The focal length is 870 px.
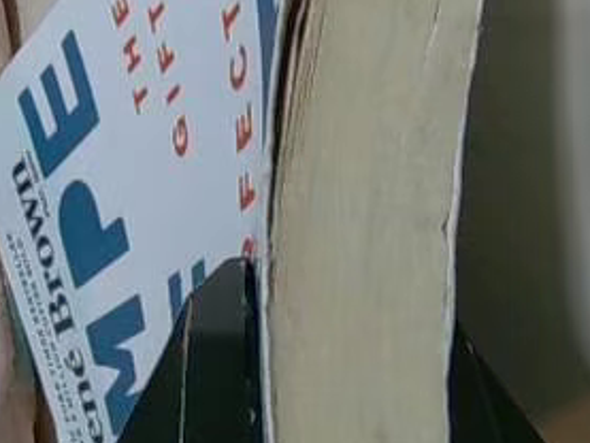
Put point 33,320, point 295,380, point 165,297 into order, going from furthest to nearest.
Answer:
point 33,320, point 165,297, point 295,380

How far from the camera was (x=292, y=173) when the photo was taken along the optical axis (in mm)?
76

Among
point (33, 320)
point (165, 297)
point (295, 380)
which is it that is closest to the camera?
point (295, 380)

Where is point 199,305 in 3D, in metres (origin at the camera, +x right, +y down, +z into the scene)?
(-0.010, 0.009, 0.090)

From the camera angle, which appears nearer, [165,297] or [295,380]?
[295,380]

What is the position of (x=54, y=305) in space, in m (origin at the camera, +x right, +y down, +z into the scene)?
(-0.065, 0.022, 0.230)

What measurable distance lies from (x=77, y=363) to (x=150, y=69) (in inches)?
3.69

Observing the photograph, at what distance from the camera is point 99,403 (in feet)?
0.693

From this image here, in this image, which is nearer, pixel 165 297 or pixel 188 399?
pixel 188 399

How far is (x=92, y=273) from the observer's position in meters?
0.201

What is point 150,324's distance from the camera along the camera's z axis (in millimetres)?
174

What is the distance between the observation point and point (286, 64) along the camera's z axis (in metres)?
0.077

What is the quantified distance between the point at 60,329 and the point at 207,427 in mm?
166

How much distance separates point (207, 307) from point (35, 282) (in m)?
0.164

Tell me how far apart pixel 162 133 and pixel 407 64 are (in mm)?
86

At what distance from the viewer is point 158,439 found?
0.244ft

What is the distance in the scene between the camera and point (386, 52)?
0.078 metres

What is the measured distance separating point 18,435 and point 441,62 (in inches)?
9.81

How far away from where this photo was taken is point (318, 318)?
7.4 cm

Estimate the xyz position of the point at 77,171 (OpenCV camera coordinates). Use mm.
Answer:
(-51, -12, 200)

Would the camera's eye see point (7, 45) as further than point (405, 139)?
Yes

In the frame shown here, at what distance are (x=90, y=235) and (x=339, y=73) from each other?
13.3 cm

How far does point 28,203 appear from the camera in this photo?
0.764ft
